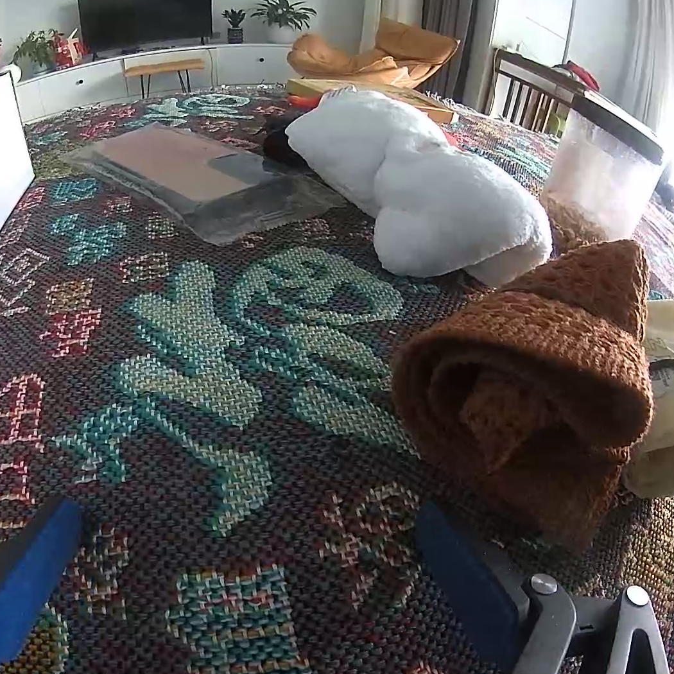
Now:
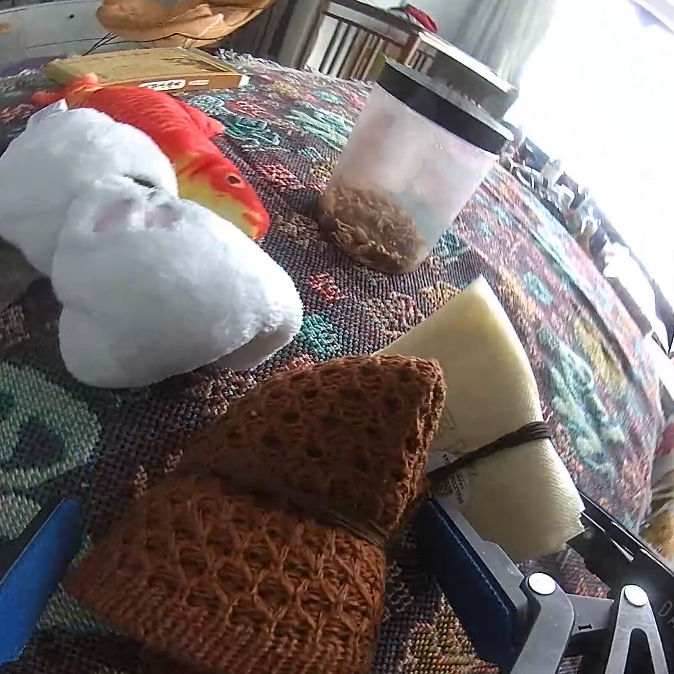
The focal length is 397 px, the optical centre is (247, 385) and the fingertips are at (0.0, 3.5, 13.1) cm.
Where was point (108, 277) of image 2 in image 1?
[435, 172]
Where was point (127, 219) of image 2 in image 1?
[440, 149]
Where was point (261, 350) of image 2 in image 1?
[522, 262]
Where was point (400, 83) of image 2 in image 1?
[590, 110]
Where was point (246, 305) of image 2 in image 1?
[527, 209]
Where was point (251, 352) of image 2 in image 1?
[517, 259]
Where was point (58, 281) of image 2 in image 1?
[386, 180]
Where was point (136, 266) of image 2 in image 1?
[456, 169]
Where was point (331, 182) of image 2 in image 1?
[542, 198]
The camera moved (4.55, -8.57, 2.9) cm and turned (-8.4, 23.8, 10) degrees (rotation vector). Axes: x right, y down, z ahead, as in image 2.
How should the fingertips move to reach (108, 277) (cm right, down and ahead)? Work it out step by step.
Same point in image 1: (435, 172)
Lens distortion: too large to triangulate
Estimated depth ≈ 11.5 cm
Right of the camera ≈ -4.3 cm
Down from the camera ≈ -3.3 cm
From the fingertips = (right, down, depth) − fingertips = (-4.3, -3.3, 11.5) − (0.0, 3.5, 13.1) = (-4.3, -6.8, -1.6) cm
Between the fingers? no
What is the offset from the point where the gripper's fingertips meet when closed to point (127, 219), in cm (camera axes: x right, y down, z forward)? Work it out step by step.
Same point in image 1: (440, 149)
Lens distortion: too large to triangulate
Estimated depth ≈ 11.8 cm
Right of the camera ≈ -3.9 cm
Down from the camera ≈ -5.4 cm
From the fingertips = (right, down, depth) − fingertips = (-3.9, -5.4, 11.8) − (0.0, 3.5, 13.1) = (-3.9, -8.9, -1.3) cm
Between the fingers? no
